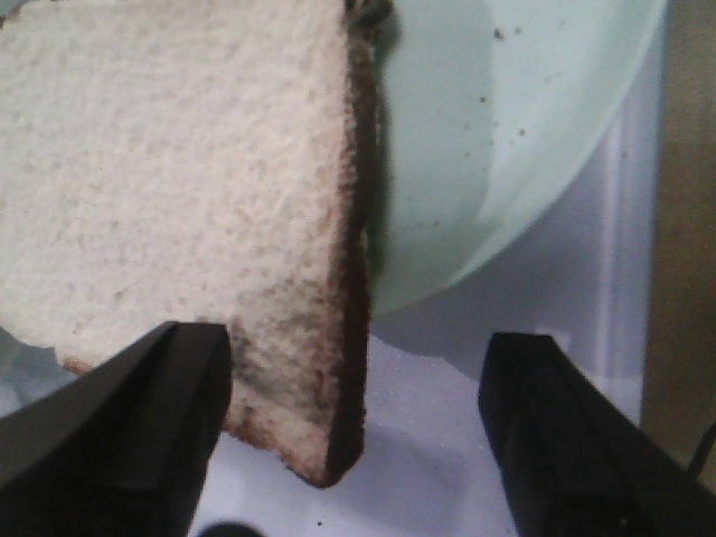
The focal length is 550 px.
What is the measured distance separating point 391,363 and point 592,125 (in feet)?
0.291

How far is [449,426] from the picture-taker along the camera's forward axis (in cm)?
15.9

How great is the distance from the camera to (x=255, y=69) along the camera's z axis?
11.7 cm

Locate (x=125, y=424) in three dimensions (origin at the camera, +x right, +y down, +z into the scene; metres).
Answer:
(-0.036, 0.027, 0.085)

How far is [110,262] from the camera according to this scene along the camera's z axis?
145 millimetres

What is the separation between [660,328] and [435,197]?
2.33 inches

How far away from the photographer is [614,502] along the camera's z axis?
73mm

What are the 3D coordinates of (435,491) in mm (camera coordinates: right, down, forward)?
(23, 74, 168)

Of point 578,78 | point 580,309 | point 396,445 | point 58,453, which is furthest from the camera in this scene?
point 396,445

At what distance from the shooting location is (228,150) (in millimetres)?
123

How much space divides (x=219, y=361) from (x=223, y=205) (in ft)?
0.118

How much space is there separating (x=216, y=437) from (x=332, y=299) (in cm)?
3.5

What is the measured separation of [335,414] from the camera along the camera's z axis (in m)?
0.120

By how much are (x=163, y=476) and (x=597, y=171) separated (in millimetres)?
103

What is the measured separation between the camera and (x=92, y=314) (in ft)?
0.498

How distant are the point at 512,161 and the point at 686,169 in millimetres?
35

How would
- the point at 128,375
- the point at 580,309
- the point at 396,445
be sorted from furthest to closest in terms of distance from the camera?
1. the point at 396,445
2. the point at 580,309
3. the point at 128,375

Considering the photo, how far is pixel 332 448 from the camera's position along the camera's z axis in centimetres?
12.2

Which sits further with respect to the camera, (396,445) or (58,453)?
(396,445)

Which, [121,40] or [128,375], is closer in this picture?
[128,375]

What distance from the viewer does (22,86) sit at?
0.479 ft

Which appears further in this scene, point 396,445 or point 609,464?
point 396,445

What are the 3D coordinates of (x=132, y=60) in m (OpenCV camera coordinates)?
(-0.053, -0.043, 0.131)
